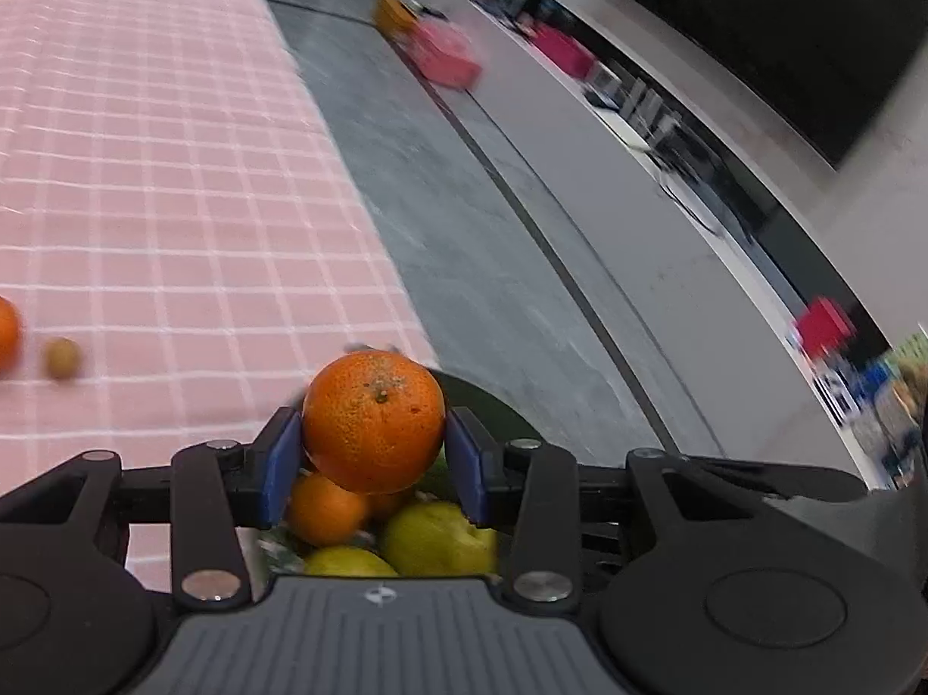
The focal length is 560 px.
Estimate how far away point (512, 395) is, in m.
1.060
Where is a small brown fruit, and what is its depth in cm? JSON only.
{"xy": [63, 357], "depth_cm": 29.3}
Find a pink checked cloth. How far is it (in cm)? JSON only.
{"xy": [96, 142], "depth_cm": 45.7}
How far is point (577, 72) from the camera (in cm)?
187.5
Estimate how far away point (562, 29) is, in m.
2.071
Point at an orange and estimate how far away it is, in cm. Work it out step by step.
Location: (374, 408)
Edges: (373, 350), (373, 493)
Apparent span = 493 - 350 = 143 px
True span ≈ 3.8 cm
Depth = focal length × true span / apparent span = 560 × 3.8 / 143 = 14.9 cm
